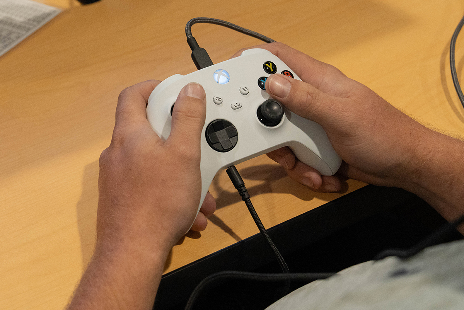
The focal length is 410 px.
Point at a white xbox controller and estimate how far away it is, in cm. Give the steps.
Location: (243, 117)
Opposite edges: (155, 89), (340, 159)
Size in pixels = √((340 - 155)² + (159 - 89)²) = 198 px
Real size ≈ 15.0 cm
Depth = focal length × real size / size in pixels = 410 × 15.0 / 198 = 31.1 cm
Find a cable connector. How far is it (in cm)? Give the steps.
Location: (238, 182)
Opposite edges: (229, 166), (246, 198)
Size in pixels = √((246 - 229)² + (198 - 166)²) = 36 px
Real size ≈ 2.8 cm
Depth = focal length × real size / size in pixels = 410 × 2.8 / 36 = 31.9 cm
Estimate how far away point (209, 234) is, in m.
0.32
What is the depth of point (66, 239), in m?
0.31
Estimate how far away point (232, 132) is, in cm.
30.8
